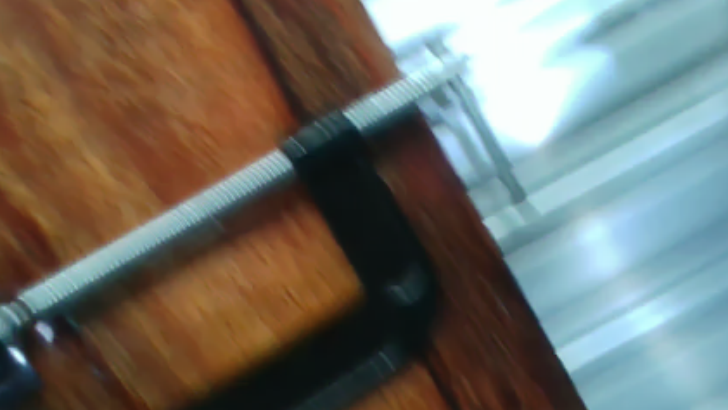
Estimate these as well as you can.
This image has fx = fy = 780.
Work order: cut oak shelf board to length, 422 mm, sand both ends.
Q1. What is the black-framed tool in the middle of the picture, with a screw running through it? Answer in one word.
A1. Clamp

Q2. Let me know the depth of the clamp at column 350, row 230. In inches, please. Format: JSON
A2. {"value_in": 16.5}

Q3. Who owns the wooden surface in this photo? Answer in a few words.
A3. Can't tell from the photo.

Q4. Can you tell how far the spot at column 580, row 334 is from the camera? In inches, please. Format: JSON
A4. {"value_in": 17.4}

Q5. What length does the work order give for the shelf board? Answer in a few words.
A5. 422 mm

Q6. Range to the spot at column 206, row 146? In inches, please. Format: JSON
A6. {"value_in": 16.5}

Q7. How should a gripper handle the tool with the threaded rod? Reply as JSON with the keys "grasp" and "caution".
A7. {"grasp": "hold it firmly by the black frame", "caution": "check that it is loose before lifting, and don't pull on the threaded rod"}

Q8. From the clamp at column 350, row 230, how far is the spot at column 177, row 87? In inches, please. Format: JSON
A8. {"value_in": 4.8}

